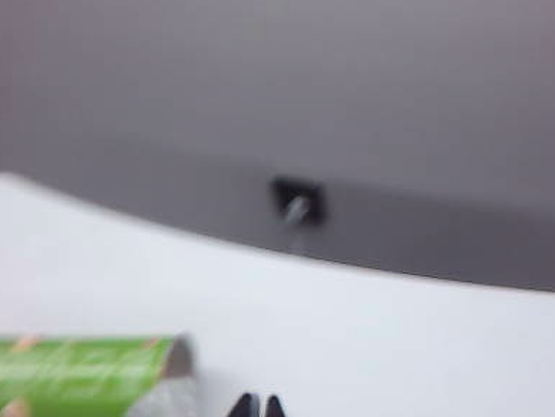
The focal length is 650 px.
**How far apart, point to point, are the point at (x=121, y=25) and the point at (x=446, y=232), in inches?**
A string stretched from the point at (x=121, y=25) to the point at (x=446, y=232) would measure 22.1 in.

**Estimate the true distance between the point at (x=201, y=185) and the point at (x=502, y=218). Report lengths in inches.**
Taking depth into account, the point at (x=201, y=185) and the point at (x=502, y=218) are 20.4 in apart.

**How far are the point at (x=92, y=191) and the point at (x=207, y=202) from each other, in inches?**
The actual distance between the point at (x=92, y=191) and the point at (x=207, y=202) is close to 11.3 in.

**What's the depth to the point at (x=502, y=218), in inches?**
The camera depth at the point at (x=502, y=218) is 34.6 in.

